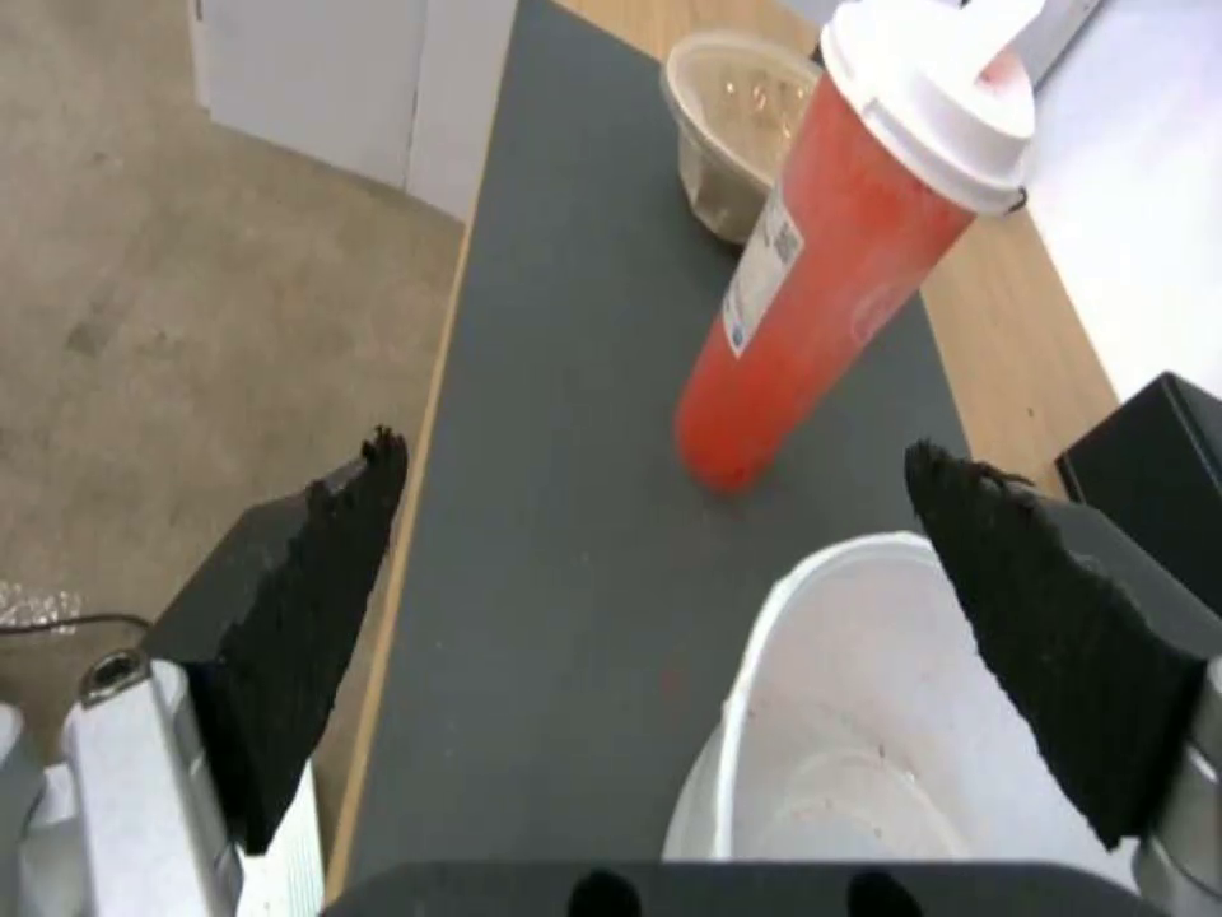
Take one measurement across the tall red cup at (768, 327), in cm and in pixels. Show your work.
Physical span ≈ 17.2 cm
Edge pixels: (679, 449), (903, 147)
Span in pixels = √((903 − 679)² + (449 − 147)²) = 376 px
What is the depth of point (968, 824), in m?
0.28
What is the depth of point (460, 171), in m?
1.40
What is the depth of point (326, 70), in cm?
125.5
